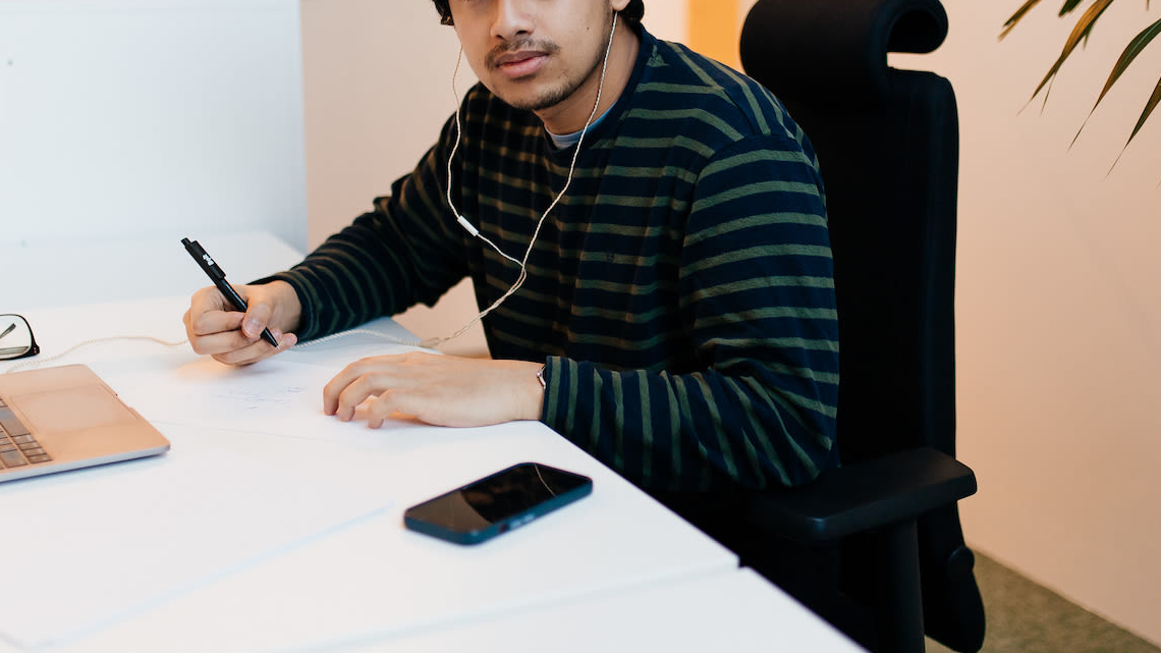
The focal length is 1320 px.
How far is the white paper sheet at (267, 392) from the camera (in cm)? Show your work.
Edges: (103, 379), (404, 345)
Physical span across the view ~ 29.0 cm
Apparent span = sqrt((404 - 103)**2 + (379 - 345)**2) = 303 px
Depth = focal length * physical span / apparent span = 1320 * 29.0 / 303 = 126.3 cm
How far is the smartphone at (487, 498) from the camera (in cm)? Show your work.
Edges: (423, 533), (574, 473)
Physical span across the view ~ 11.6 cm
Apparent span = sqrt((574 - 423)**2 + (533 - 473)**2) = 162 px
Depth = focal length * physical span / apparent span = 1320 * 11.6 / 162 = 94.5 cm
